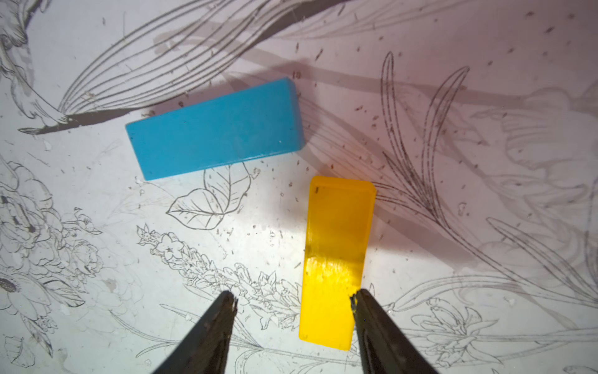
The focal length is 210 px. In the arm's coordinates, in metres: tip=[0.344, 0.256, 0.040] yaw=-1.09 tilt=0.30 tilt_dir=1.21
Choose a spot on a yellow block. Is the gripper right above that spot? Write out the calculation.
Yellow block: pixel (337, 259)
Going straight down, the gripper lands at: (301, 281)
Gap right in the picture ~ 0.018 m
Gap up in the picture ~ 0.014 m
Picture right, in the arm's axes = (cos(yaw), sin(yaw)) = (cos(-1.09), sin(-1.09)) = (0.462, -0.887)
Picture up, in the arm's axes = (-sin(yaw), cos(yaw)) = (0.887, 0.462)
Move = gap right * picture right + gap up * picture up = 0.018 * (0.462, -0.887) + 0.014 * (0.887, 0.462) = (0.021, -0.009) m
Target = tip + move = (0.344, 0.256) + (0.021, -0.009) = (0.365, 0.247) m
Length of the move = sqrt(0.021**2 + (-0.009)**2) = 0.023 m
Lined up (within 0.02 m)? 0.023 >= 0.02, so no
